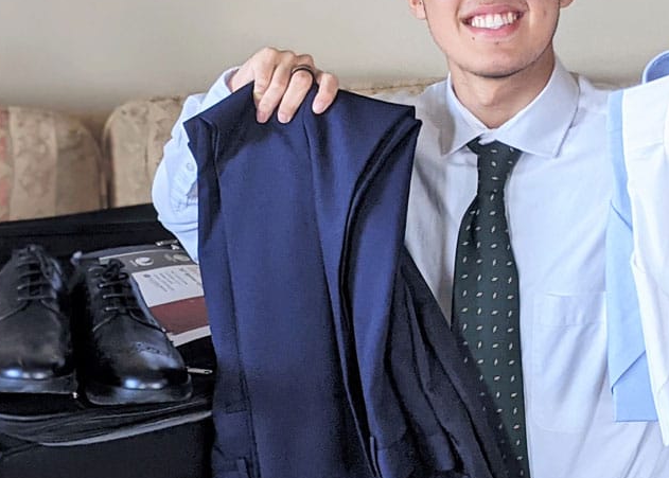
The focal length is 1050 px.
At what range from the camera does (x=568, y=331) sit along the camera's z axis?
4.01 ft

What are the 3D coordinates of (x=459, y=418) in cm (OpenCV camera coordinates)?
(13, 19, 113)

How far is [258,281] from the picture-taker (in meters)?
1.10

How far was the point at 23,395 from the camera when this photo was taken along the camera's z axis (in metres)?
1.08

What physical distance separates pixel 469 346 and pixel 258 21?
1.03 meters

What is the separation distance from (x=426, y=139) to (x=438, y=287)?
0.18 meters

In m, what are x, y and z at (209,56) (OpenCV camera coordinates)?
(-0.24, -0.35, 2.02)

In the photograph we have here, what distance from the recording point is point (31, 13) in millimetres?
1921

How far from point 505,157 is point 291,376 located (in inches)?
14.7

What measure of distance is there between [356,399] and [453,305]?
0.60 ft

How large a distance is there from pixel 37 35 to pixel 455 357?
1155mm

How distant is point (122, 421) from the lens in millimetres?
1080

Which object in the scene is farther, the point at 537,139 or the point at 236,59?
the point at 236,59

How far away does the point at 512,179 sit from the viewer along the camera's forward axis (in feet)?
4.10

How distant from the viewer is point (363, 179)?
42.6 inches

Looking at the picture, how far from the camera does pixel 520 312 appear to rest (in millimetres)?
1224

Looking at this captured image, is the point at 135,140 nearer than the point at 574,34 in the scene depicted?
Yes

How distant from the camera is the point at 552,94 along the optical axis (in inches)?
48.8

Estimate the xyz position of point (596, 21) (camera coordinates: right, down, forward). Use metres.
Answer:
(0.55, -0.46, 2.18)

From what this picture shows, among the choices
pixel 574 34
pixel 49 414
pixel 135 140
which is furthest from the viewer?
pixel 574 34

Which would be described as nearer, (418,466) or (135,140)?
(418,466)

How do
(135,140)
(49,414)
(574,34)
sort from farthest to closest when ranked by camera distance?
(574,34), (135,140), (49,414)

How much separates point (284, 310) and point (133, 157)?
2.68 ft
